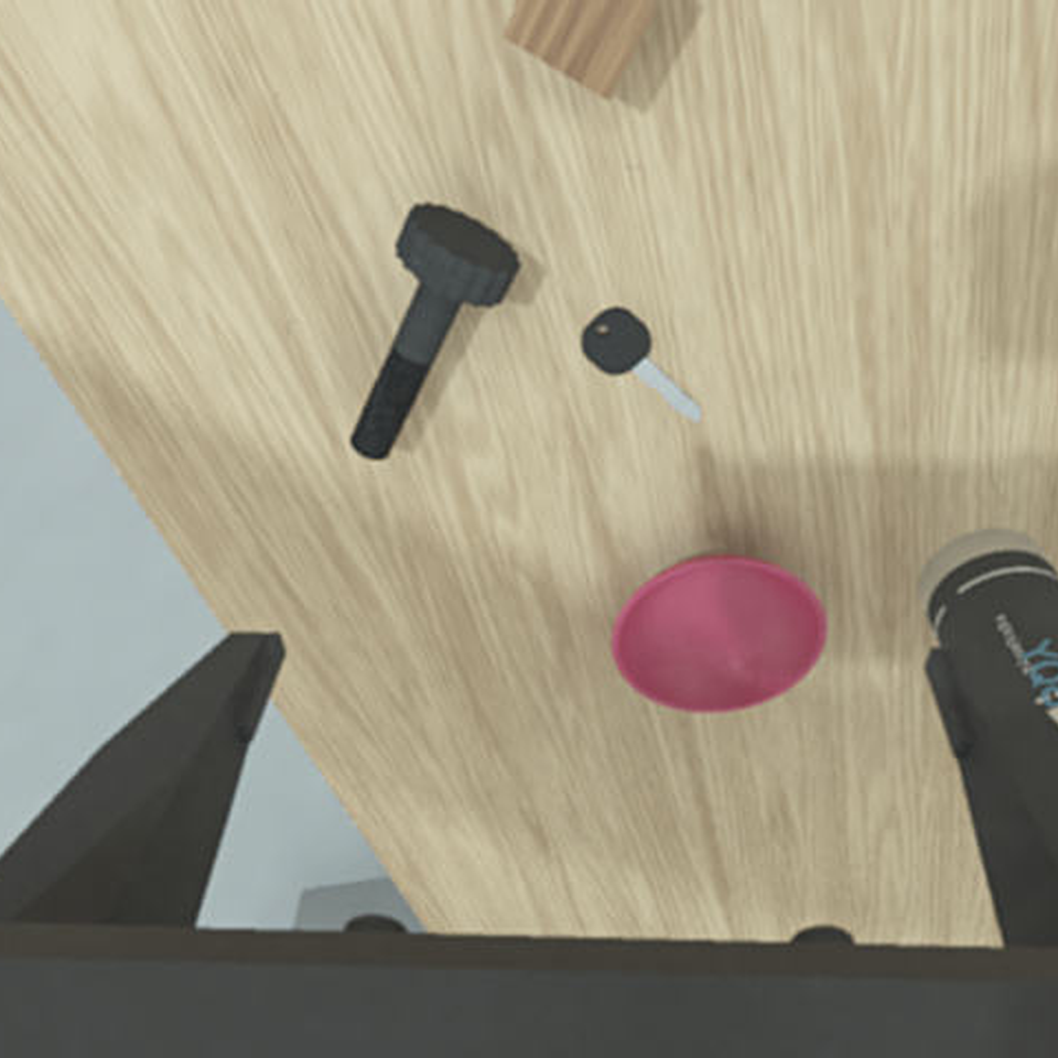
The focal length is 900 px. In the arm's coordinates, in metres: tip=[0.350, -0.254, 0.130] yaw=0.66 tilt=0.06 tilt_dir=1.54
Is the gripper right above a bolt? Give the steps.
Bolt: at (448, 276)
Spot straight below the gripper: (590, 169)
Gap right in the image ≈ -0.043 m
Gap up in the image ≈ -0.021 m
Image right, in the arm's axes = (cos(yaw), sin(yaw)) = (cos(0.66), sin(0.66)) = (0.790, 0.613)
Image up, in the arm's axes = (-sin(yaw), cos(yaw)) = (-0.613, 0.790)
Move = gap right × image right + gap up × image up = -0.043 × (0.790, 0.613) + (-0.021) × (-0.613, 0.790) = (-0.021, -0.043) m
Target = tip + move = (0.350, -0.254) + (-0.021, -0.043) = (0.329, -0.297) m
Distance to move = √((-0.021)² + (-0.043)²) = 0.048 m
Lined up (within 0.02 m)? 0.048 ≥ 0.02, so no
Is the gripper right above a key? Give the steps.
Key: at (631, 353)
Spot straight below the gripper: (590, 169)
Gap right in the image ≈ 0.015 m
Gap up in the image ≈ -0.064 m
Image right, in the arm's axes = (cos(yaw), sin(yaw)) = (cos(0.66), sin(0.66)) = (0.790, 0.613)
Image up, in the arm's axes = (-sin(yaw), cos(yaw)) = (-0.613, 0.790)
Move = gap right × image right + gap up × image up = 0.015 × (0.790, 0.613) + (-0.064) × (-0.613, 0.790) = (0.051, -0.041) m
Target = tip + move = (0.350, -0.254) + (0.051, -0.041) = (0.401, -0.295) m
Distance to move = √(0.051² + (-0.041)²) = 0.065 m
Lined up (within 0.02 m)? 0.065 ≥ 0.02, so no
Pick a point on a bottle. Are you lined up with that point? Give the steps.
Bottle: at (1052, 660)
Spot straight below the gripper: (590, 169)
Gap right in the image ≈ 0.168 m
Gap up in the image ≈ -0.148 m
Image right, in the arm's axes = (cos(yaw), sin(yaw)) = (cos(0.66), sin(0.66)) = (0.790, 0.613)
Image up, in the arm's axes = (-sin(yaw), cos(yaw)) = (-0.613, 0.790)
Move = gap right × image right + gap up × image up = 0.168 × (0.790, 0.613) + (-0.148) × (-0.613, 0.790) = (0.223, -0.014) m
Target = tip + move = (0.350, -0.254) + (0.223, -0.014) = (0.573, -0.268) m
Distance to move = √(0.223² + (-0.014)²) = 0.223 m
Lined up (within 0.02 m)? 0.223 ≥ 0.02, so no
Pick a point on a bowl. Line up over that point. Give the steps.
Bowl: at (719, 633)
Spot straight below the gripper: (590, 169)
Gap right in the image ≈ 0.062 m
Gap up in the image ≈ -0.206 m
Image right, in the arm's axes = (cos(yaw), sin(yaw)) = (cos(0.66), sin(0.66)) = (0.790, 0.613)
Image up, in the arm's axes = (-sin(yaw), cos(yaw)) = (-0.613, 0.790)
Move = gap right × image right + gap up × image up = 0.062 × (0.790, 0.613) + (-0.206) × (-0.613, 0.790) = (0.175, -0.125) m
Target = tip + move = (0.350, -0.254) + (0.175, -0.125) = (0.525, -0.379) m
Distance to move = √(0.175² + (-0.125)²) = 0.215 m
Already lined up (within 0.02 m)? 0.215 ≥ 0.02, so no
